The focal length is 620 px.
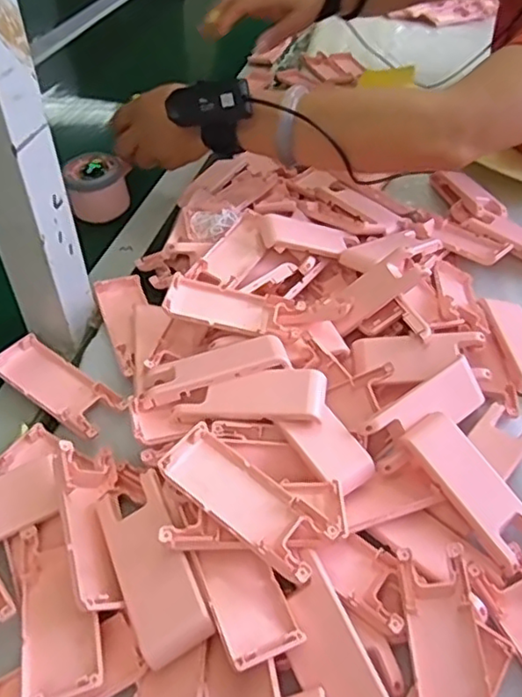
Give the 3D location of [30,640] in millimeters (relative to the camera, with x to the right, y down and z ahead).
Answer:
(-119, 150, 357)

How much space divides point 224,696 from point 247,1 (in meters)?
0.66

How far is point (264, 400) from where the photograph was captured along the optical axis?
0.42 m

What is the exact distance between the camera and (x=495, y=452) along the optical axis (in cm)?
43.2

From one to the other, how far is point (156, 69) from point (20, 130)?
1029mm

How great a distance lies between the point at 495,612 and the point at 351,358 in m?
0.20

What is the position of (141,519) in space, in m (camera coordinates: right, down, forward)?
(-0.069, 0.098, 0.388)

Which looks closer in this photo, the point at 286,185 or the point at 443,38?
the point at 286,185

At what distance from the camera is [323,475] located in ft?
1.31

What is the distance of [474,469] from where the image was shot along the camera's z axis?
408 mm

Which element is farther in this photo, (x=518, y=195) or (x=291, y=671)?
(x=518, y=195)

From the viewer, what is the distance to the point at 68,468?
1.305 feet

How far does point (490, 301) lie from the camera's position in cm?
54.2

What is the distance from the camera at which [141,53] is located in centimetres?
128.1

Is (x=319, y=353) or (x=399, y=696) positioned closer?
(x=399, y=696)

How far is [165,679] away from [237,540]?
3.02 inches

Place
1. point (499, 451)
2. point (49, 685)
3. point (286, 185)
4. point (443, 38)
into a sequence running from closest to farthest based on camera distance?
point (49, 685)
point (499, 451)
point (286, 185)
point (443, 38)

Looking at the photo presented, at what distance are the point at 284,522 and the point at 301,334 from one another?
0.15 meters

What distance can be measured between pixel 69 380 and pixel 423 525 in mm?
272

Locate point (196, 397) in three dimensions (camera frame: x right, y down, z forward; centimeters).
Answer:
(-4.2, 3.1, 43.4)

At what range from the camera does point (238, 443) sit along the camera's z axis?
41.4 cm

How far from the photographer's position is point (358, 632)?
0.36 m

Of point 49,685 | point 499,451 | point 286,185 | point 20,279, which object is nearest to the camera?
point 49,685
